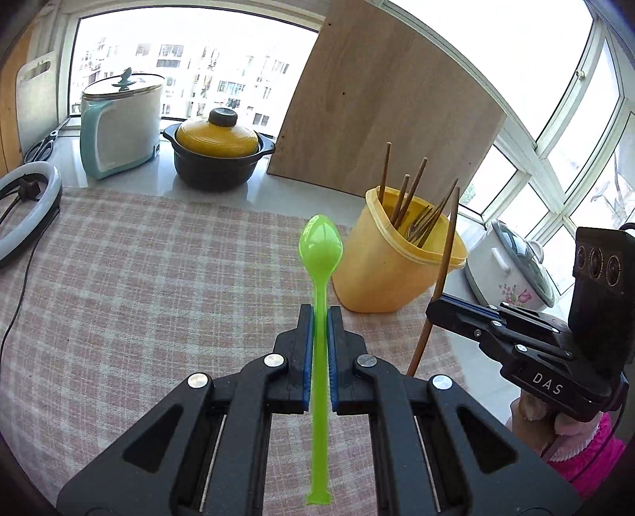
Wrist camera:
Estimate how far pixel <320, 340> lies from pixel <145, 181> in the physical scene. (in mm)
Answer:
401
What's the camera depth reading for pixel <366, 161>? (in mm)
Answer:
508
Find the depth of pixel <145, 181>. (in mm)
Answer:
327
